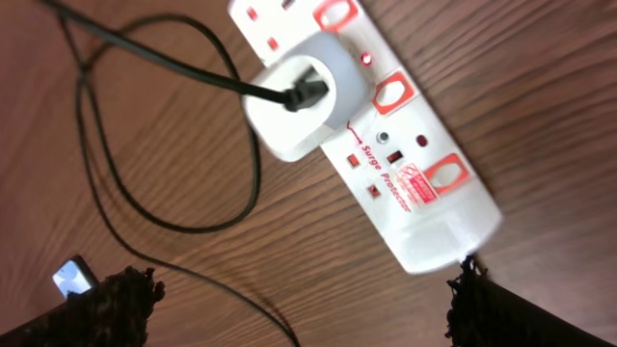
How far forward of the tool tip is the small red light located at (369, 61), along the tool axis? -> Roughly 11 centimeters ahead of the tips.
How much do the fingers need to go left or right to get in line with the small red light located at (369, 61)? -> Best guess: 3 centimeters to the right.
